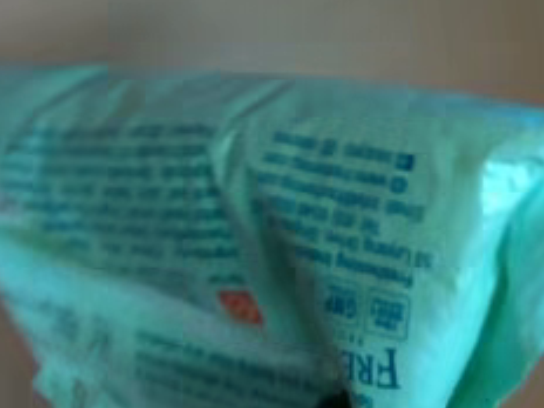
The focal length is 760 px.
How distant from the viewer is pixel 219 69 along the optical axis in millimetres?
210

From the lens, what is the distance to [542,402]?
9.58 inches

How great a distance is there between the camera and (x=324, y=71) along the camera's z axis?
217 millimetres

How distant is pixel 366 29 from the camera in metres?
0.22

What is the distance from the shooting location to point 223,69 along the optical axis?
0.21 metres

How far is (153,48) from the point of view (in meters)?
0.21

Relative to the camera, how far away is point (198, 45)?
0.21 m

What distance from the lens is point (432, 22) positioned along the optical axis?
8.85 inches

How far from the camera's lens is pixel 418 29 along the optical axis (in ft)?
0.73
